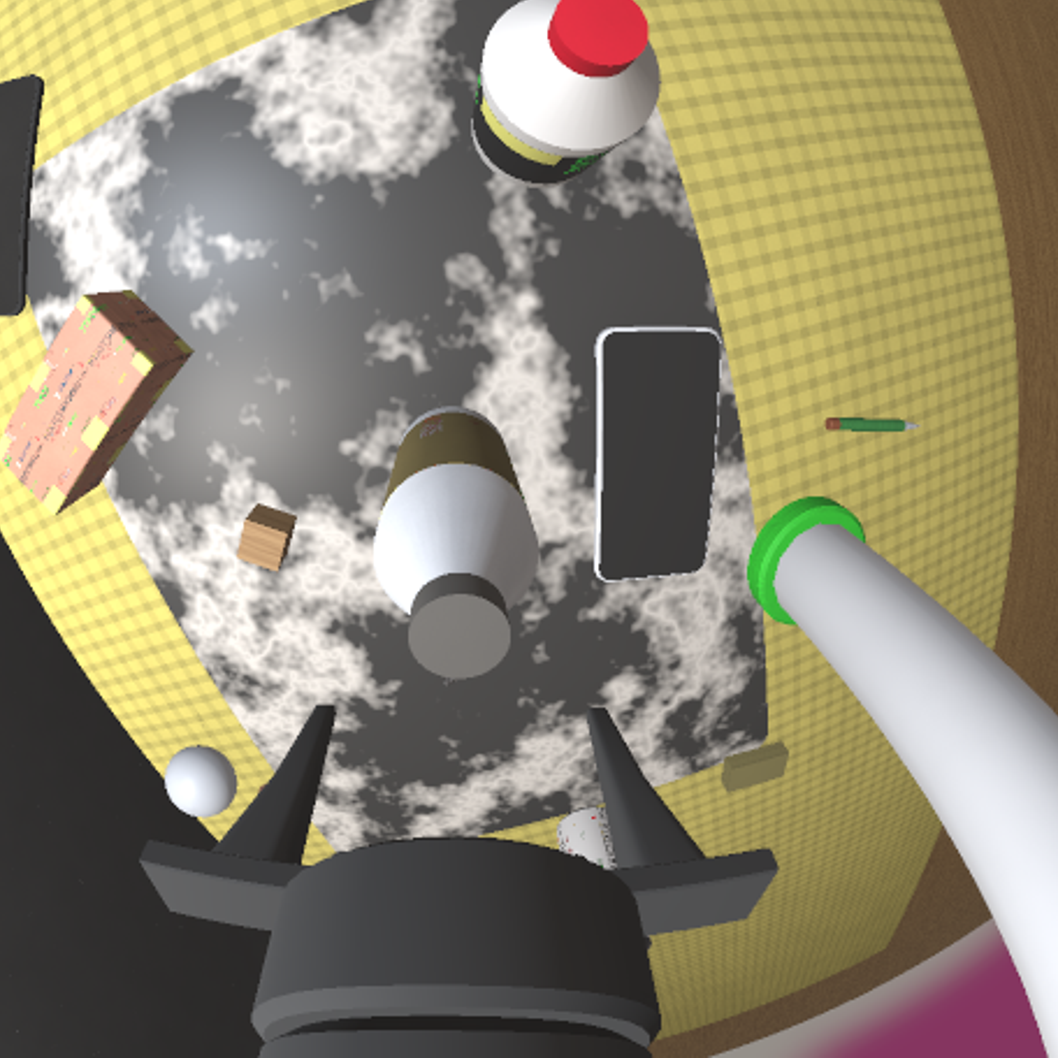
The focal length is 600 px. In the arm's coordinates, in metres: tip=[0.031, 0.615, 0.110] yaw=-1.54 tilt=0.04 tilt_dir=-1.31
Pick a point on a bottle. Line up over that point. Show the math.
Bottle: pixel (455, 541)
Spot straight below the gripper: (458, 632)
Offset right in the image ≈ 0.000 m
Offset up in the image ≈ 0.016 m
Image right, in the arm's axes = (cos(yaw), sin(yaw)) = (cos(-1.54), sin(-1.54)) = (0.031, -1.000)
Image up, in the arm's axes = (-sin(yaw), cos(yaw)) = (1.000, 0.031)
Move = offset right × image right + offset up × image up = 0.000 × (0.031, -1.000) + 0.016 × (1.000, 0.031) = (0.016, 0.000) m
Target = tip + move = (0.031, 0.615) + (0.016, 0.000) = (0.047, 0.615) m
Length of the move = √(0.016² + 0.000²) = 0.016 m
Already lined up (within 0.02 m)? 0.016 < 0.02, so yes
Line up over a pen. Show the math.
Pen: pixel (866, 425)
Spot straight below the gripper: (458, 632)
Offset right in the image ≈ 0.269 m
Offset up in the image ≈ 0.028 m
Image right, in the arm's axes = (cos(yaw), sin(yaw)) = (cos(-1.54), sin(-1.54)) = (0.031, -1.000)
Image up, in the arm's axes = (-sin(yaw), cos(yaw)) = (1.000, 0.031)
Move = offset right × image right + offset up × image up = 0.269 × (0.031, -1.000) + 0.028 × (1.000, 0.031) = (0.036, -0.268) m
Target = tip + move = (0.031, 0.615) + (0.036, -0.268) = (0.067, 0.347) m
Length of the move = √(0.036² + (-0.268)²) = 0.270 m
Already lined up (within 0.02 m)? 0.270 ≥ 0.02, so no
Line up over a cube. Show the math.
Cube: pixel (265, 537)
Spot straight below the gripper: (458, 632)
Offset right in the image ≈ -0.104 m
Offset up in the image ≈ -0.039 m, after correcting for the viewing angle (in raw pixels, the point is above the landing spot)
Image right, in the arm's axes = (cos(yaw), sin(yaw)) = (cos(-1.54), sin(-1.54)) = (0.031, -1.000)
Image up, in the arm's axes = (-sin(yaw), cos(yaw)) = (1.000, 0.031)
Move = offset right × image right + offset up × image up = -0.104 × (0.031, -1.000) + (-0.039) × (1.000, 0.031) = (-0.042, 0.103) m
Target = tip + move = (0.031, 0.615) + (-0.042, 0.103) = (-0.011, 0.718) m
Length of the move = √((-0.042)² + 0.103²) = 0.111 m
Already lined up (within 0.02 m)? 0.111 ≥ 0.02, so no
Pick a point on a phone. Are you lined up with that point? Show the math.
Phone: pixel (655, 451)
Spot straight below the gripper: (458, 632)
Offset right in the image ≈ 0.116 m
Offset up in the image ≈ 0.006 m
Image right, in the arm's axes = (cos(yaw), sin(yaw)) = (cos(-1.54), sin(-1.54)) = (0.031, -1.000)
Image up, in the arm's axes = (-sin(yaw), cos(yaw)) = (1.000, 0.031)
Move = offset right × image right + offset up × image up = 0.116 × (0.031, -1.000) + 0.006 × (1.000, 0.031) = (0.010, -0.116) m
Target = tip + move = (0.031, 0.615) + (0.010, -0.116) = (0.041, 0.499) m
Length of the move = √(0.010² + (-0.116)²) = 0.116 m
Lined up (within 0.02 m)? 0.116 ≥ 0.02, so no
